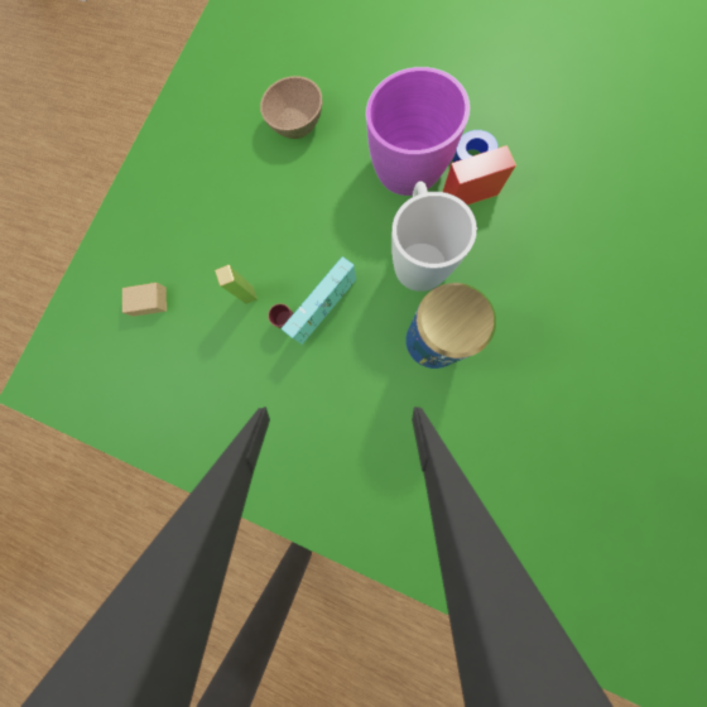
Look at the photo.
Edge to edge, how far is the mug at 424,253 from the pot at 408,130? approx. 1.8 cm
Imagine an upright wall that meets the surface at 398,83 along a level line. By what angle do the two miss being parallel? approx. 2 degrees
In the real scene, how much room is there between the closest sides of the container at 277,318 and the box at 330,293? approx. 0.7 cm
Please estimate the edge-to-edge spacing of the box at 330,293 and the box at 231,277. approx. 7.6 cm
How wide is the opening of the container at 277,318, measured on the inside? approx. 2.9 cm
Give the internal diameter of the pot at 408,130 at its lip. approx. 11.1 cm
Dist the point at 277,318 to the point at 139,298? approx. 20.1 cm
